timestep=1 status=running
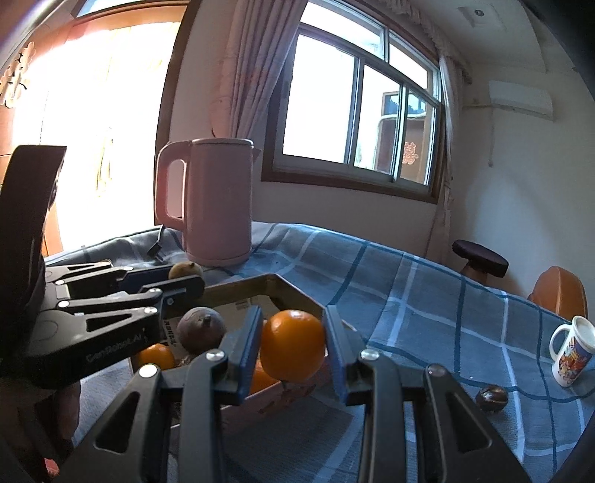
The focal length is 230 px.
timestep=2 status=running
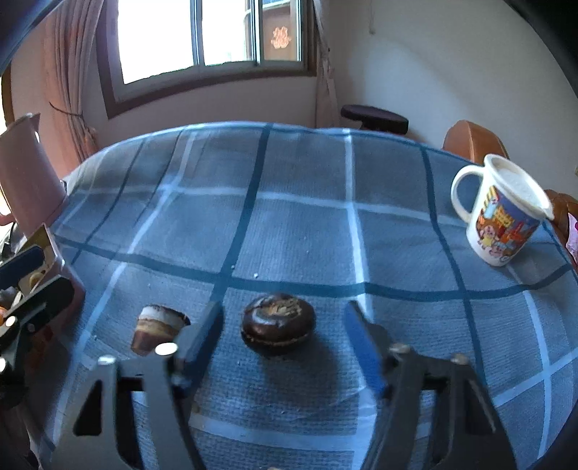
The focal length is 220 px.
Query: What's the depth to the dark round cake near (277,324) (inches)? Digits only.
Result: 4.3
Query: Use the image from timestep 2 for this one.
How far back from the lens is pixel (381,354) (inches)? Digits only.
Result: 2.7
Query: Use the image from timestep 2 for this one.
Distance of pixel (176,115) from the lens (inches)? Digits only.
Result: 39.1
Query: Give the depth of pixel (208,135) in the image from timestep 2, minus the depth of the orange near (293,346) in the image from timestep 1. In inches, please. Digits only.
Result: 6.2
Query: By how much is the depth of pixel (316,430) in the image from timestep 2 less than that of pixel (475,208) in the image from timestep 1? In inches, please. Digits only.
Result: 68.1
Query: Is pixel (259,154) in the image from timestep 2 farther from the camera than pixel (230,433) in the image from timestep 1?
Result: yes
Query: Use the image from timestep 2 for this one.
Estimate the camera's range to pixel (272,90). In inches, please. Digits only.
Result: 56.9
